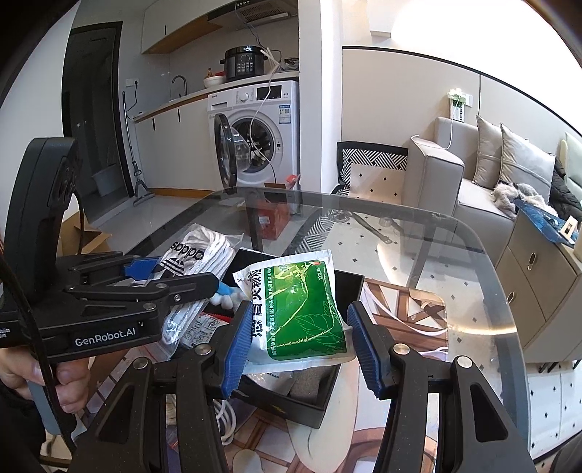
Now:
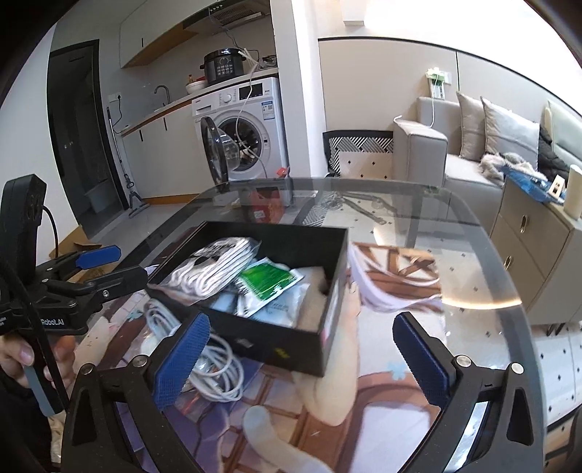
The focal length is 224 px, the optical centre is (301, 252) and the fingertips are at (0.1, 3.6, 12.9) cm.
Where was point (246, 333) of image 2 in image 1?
[241, 387]
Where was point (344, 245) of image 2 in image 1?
[359, 293]
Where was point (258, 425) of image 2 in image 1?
[248, 469]
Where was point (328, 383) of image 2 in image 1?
[323, 435]
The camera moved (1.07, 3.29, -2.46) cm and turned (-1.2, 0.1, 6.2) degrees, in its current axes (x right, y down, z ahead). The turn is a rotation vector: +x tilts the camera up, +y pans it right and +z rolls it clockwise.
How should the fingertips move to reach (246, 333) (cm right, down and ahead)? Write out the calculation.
Same point in image 1: (241, 387)
Lens distortion: too large to triangulate
Depth ≈ 15.2 cm
Right of the camera ≈ -4.0 cm
Down from the camera ≈ 5.9 cm
Offset = (right, down, depth) − fingertips = (-4.0, 5.9, 15.2) − (0.1, 3.6, 12.9) = (-4.1, 2.3, 2.3) cm
Between the fingers? no
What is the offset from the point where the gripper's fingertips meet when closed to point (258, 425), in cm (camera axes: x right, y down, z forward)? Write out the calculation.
Same point in image 1: (248, 469)
Lens distortion: too large to triangulate
Depth ≈ 13.6 cm
Right of the camera ≈ -3.5 cm
Down from the camera ≈ 13.8 cm
Offset = (right, down, depth) − fingertips = (-3.5, 13.8, 13.6) − (0.1, 3.6, 12.9) = (-3.6, 10.2, 0.7) cm
Between the fingers? no
